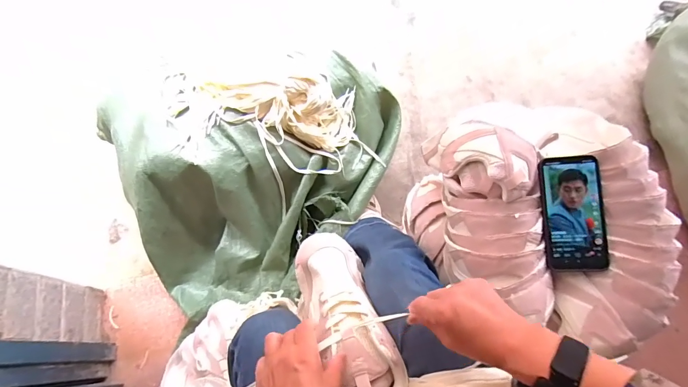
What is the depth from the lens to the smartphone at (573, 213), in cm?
50.7
